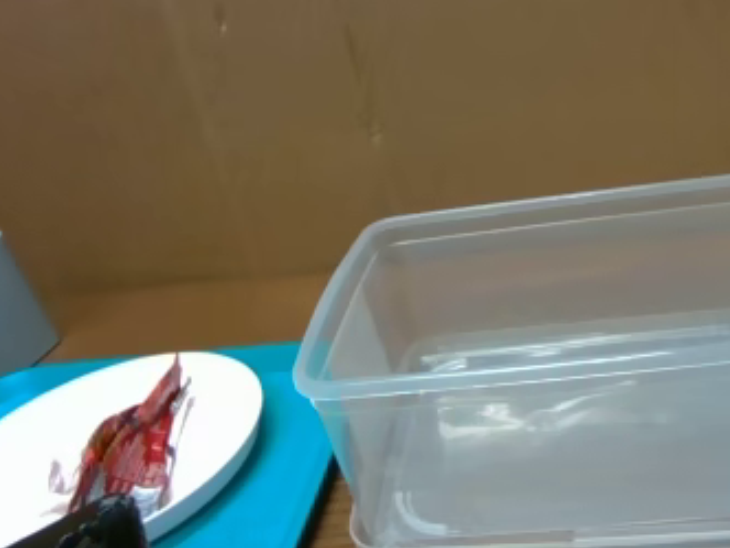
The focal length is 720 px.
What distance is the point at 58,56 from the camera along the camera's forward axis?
0.642 metres

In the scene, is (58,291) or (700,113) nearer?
(700,113)

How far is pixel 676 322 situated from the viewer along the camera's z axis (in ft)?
1.427

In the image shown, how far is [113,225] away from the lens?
0.709 m

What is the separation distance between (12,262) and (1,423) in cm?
17.4

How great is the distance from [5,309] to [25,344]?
0.105 ft

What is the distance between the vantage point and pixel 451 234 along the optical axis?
0.435 m

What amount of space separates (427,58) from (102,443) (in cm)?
35.8

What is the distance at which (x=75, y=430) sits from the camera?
48.2cm

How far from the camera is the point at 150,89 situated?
0.636m

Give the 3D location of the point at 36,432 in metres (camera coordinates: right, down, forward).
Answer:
(-0.203, 0.100, 0.487)

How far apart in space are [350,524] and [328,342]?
3.39 inches

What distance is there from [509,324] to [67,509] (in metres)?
0.264

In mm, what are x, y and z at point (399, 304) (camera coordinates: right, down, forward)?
(23, 19, 449)

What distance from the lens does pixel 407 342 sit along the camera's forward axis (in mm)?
464

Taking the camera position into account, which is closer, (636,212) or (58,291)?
(636,212)

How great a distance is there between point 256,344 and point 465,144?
0.762 ft

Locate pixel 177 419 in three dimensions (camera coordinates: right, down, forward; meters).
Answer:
(-0.112, 0.089, 0.462)

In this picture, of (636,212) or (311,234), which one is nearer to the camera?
(636,212)

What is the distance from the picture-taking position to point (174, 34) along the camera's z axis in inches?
23.92

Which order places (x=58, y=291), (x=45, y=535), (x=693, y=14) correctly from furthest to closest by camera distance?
(x=58, y=291) > (x=693, y=14) > (x=45, y=535)

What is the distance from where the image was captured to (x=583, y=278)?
0.434m

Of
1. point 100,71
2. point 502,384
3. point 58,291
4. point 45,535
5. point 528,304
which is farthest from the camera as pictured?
point 58,291
